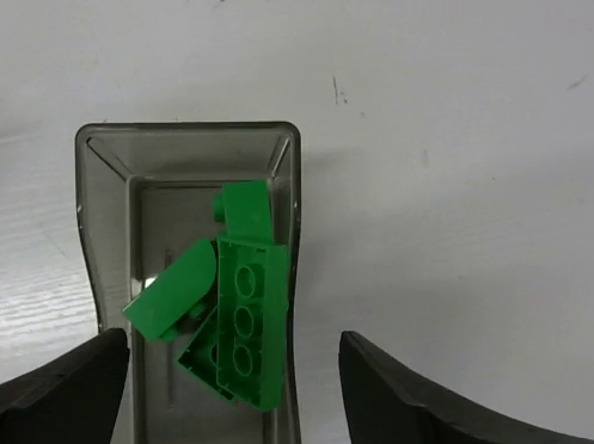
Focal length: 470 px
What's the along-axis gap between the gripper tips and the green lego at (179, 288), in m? 0.035
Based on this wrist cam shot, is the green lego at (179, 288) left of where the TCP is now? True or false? True
